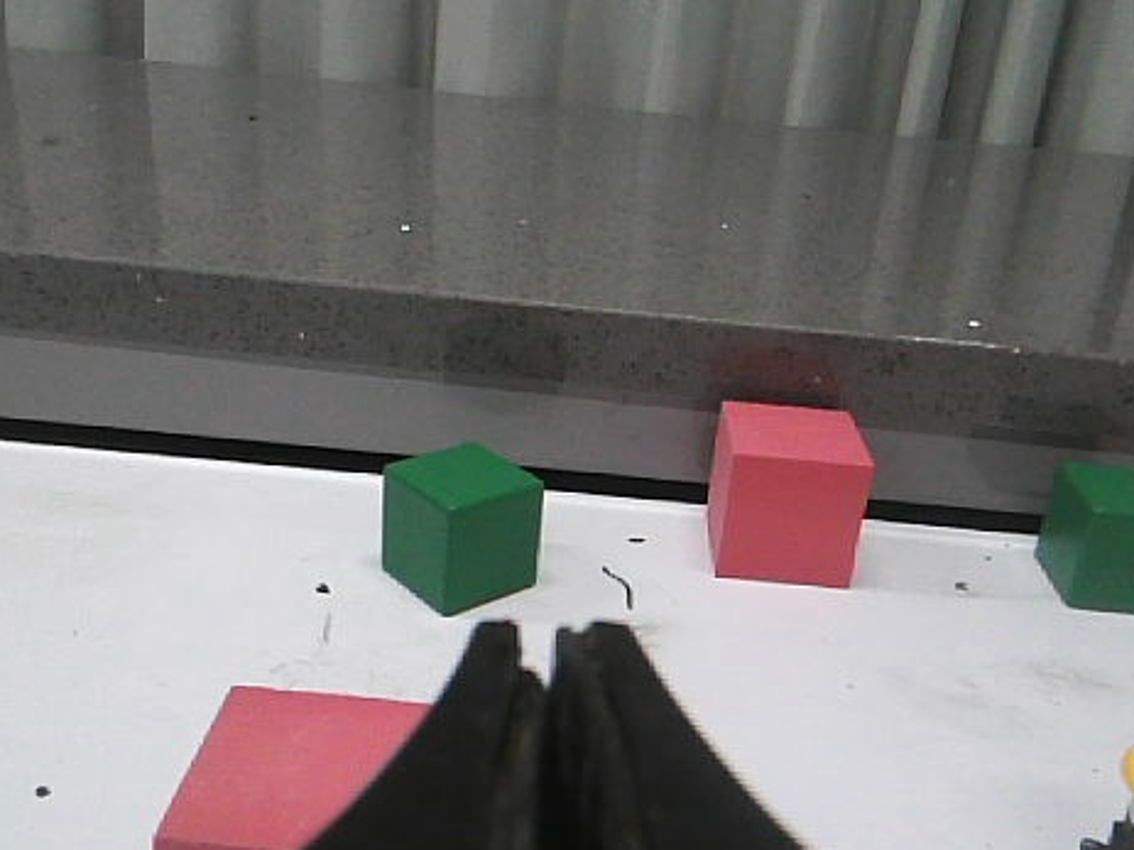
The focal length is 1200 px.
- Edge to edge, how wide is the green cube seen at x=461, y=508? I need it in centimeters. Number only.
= 6.3
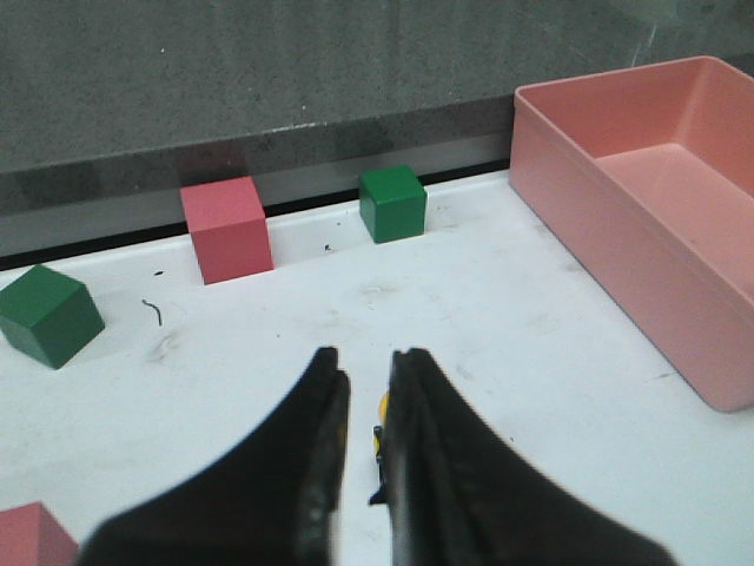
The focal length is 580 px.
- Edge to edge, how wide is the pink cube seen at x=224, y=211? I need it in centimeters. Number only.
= 5.7
